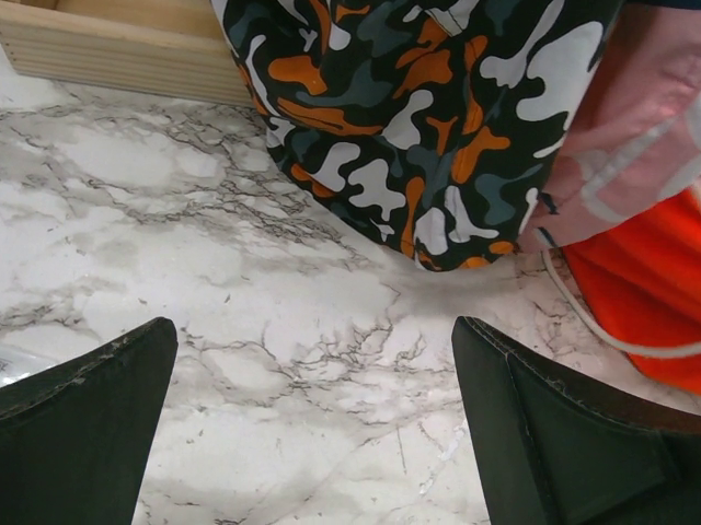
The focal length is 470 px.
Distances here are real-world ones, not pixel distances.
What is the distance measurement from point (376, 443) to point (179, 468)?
12.6cm

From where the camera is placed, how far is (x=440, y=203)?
0.268 m

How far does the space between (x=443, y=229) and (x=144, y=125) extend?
9.69 inches

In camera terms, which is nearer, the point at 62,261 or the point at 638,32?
the point at 638,32

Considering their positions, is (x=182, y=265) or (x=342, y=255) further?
(x=342, y=255)

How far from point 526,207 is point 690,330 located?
22.0 centimetres

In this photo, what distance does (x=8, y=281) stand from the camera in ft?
0.965

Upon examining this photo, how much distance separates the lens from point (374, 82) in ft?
0.807

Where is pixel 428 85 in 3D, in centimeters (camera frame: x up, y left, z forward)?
(10.0, -4.4, 27.1)

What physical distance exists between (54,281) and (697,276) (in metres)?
0.422

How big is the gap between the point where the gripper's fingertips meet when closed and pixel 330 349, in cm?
18.9

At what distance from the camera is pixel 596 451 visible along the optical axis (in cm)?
7.1

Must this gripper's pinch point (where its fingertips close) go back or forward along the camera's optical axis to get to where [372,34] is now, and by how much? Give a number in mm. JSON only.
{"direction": "forward", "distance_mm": 63}

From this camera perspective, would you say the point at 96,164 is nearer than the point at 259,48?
No

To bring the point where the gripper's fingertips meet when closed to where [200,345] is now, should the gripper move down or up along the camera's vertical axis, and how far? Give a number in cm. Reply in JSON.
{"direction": "down", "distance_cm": 3.4}

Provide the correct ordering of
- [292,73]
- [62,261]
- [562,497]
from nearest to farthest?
1. [562,497]
2. [292,73]
3. [62,261]

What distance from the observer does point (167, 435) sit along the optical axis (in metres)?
0.285

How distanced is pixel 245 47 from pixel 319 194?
129 mm

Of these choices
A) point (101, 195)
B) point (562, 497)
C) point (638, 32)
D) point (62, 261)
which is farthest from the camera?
point (101, 195)

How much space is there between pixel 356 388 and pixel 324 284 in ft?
0.257

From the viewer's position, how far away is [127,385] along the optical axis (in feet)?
0.363

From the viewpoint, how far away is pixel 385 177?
1.133 feet

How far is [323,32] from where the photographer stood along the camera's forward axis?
220 mm

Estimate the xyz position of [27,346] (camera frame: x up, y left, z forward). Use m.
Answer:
(-0.051, 0.198, 0.283)

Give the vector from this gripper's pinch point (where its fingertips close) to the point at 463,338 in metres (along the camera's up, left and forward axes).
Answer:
(-0.002, -0.044, -0.010)

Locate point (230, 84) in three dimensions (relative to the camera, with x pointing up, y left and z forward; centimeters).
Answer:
(14.0, 9.5, 37.1)

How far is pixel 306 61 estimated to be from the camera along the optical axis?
247 mm
